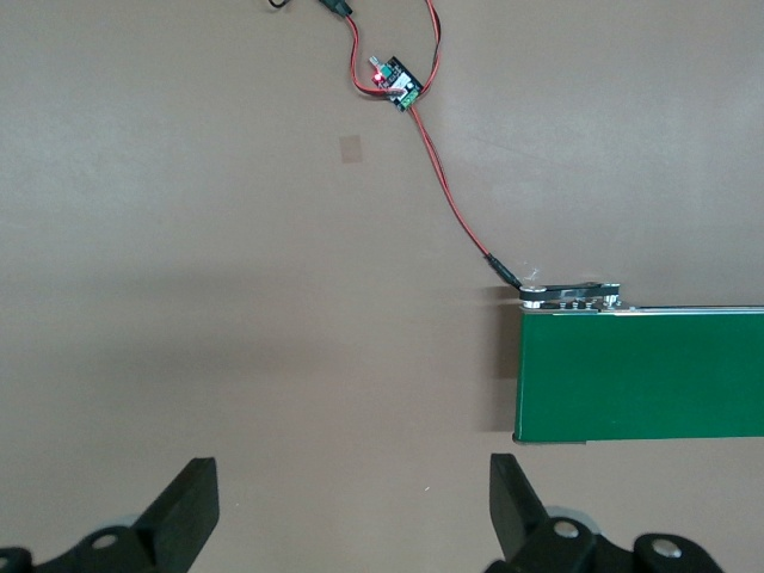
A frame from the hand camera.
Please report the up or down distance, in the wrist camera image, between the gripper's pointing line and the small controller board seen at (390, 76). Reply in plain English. Looking through the wrist camera, the vertical separation between the gripper's forward line and the small controller board seen at (390, 76) is 0.265 m up.
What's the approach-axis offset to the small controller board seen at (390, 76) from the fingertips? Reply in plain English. Projected onto the approach axis, the distance from the fingertips to the small controller board seen at (390, 76) comes to 0.361 m.
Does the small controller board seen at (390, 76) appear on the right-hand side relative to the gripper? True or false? True
